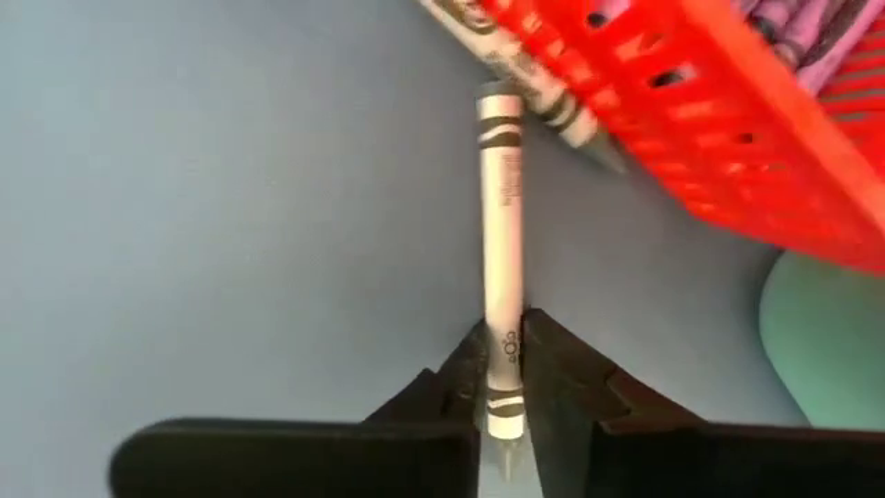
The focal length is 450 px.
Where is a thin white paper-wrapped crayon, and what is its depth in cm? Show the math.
Pixel: (499, 237)
Edge pixels: (499, 82), (501, 439)
Apparent size = sqrt((501 - 499)**2 + (439 - 82)**2) = 357 px
Actual size ~ 7.8 cm
Distance = focal length * actual size / apparent size = 450 * 7.8 / 357 = 9.8 cm
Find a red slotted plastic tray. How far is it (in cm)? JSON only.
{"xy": [664, 112], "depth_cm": 7.6}
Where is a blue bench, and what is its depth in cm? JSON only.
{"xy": [208, 208], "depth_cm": 9.0}
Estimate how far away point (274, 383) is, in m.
0.10
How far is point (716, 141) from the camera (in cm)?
7.3
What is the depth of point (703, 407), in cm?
11.5
